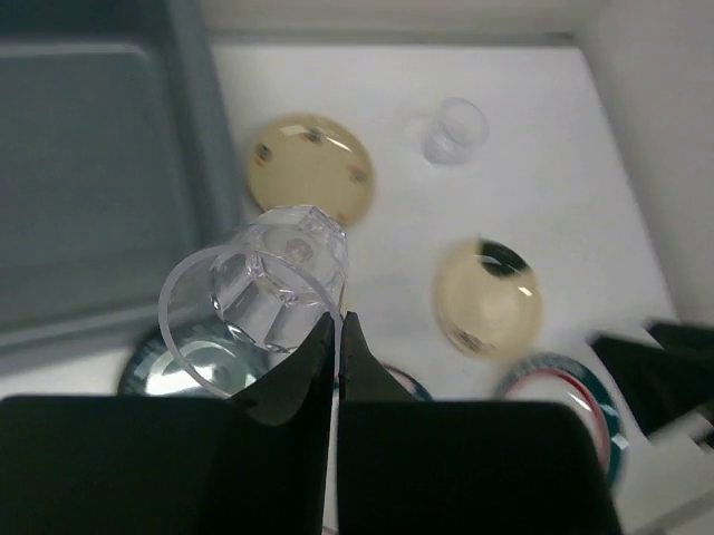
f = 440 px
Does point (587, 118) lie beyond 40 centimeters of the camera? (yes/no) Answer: yes
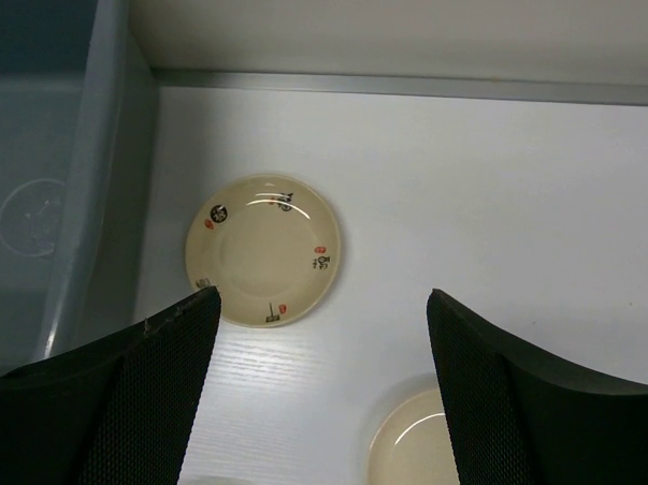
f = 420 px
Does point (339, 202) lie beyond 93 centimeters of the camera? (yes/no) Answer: no
